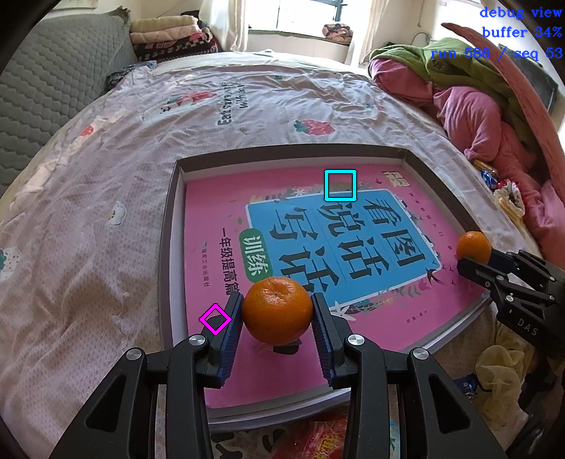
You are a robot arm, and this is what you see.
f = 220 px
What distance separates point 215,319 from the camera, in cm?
9.6 centimetres.
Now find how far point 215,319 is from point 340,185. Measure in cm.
19.3 centimetres.
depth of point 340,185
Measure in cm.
23.0 centimetres.
